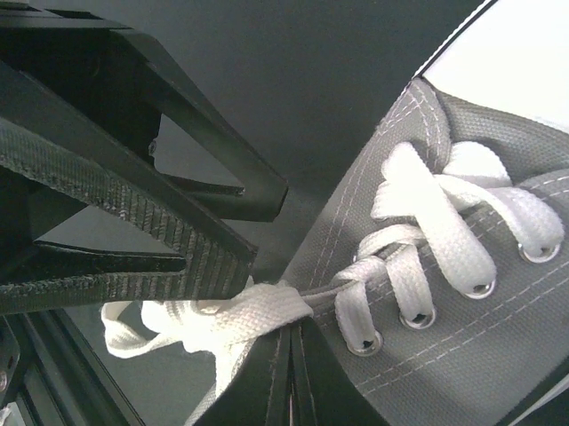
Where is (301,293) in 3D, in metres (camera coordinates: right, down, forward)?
(0.006, 0.022, 0.096)

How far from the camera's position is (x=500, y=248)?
83 millimetres

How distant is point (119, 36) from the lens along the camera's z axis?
112 mm

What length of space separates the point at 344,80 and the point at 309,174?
1.93 inches

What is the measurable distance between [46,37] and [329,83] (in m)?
0.122

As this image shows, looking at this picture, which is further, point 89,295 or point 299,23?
point 299,23

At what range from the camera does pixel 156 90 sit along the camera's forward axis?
0.381 ft

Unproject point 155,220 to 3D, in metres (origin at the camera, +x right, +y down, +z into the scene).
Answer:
(-0.027, 0.001, 0.076)

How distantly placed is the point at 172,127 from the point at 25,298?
0.570 feet

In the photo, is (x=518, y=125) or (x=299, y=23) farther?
(x=299, y=23)

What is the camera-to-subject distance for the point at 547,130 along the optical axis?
8.5 centimetres

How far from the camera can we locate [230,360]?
0.093 metres

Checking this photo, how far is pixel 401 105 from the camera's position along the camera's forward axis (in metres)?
0.111

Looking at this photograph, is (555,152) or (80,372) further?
(80,372)

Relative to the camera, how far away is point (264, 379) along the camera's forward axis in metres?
0.062

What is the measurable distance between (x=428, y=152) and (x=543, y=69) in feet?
0.114

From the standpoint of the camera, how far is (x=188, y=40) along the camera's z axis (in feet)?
0.807
